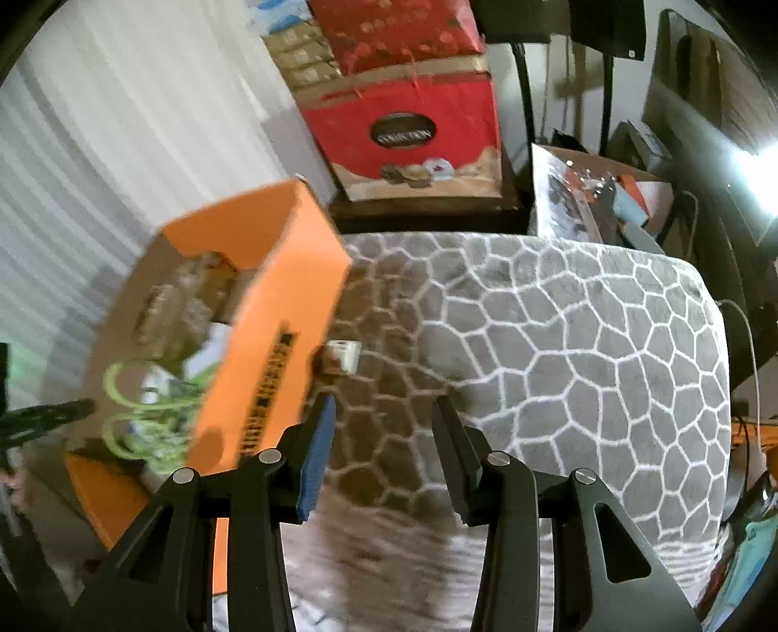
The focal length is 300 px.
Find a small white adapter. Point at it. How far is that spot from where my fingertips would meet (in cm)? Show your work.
Where the fingertips would meet: at (385, 404), depth ≈ 12.9 cm
Small white adapter: at (343, 358), depth ≈ 21.8 cm
Forward = object depth - fingertip depth = 21.8 - 12.9 = 8.9 cm
Right of the fingertips ≈ -3.0 cm
Down from the fingertips ≈ -1.0 cm
Distance = sqrt(forward^2 + right^2 + down^2) = sqrt(8.9^2 + (-3.0)^2 + (-1.0)^2) = 9.4 cm
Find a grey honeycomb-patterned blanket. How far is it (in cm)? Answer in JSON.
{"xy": [559, 351], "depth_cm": 17.7}
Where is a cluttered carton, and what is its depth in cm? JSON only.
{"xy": [598, 195], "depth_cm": 41.2}
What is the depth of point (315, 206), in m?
0.21
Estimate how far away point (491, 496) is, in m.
0.07
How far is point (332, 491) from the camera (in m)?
0.17
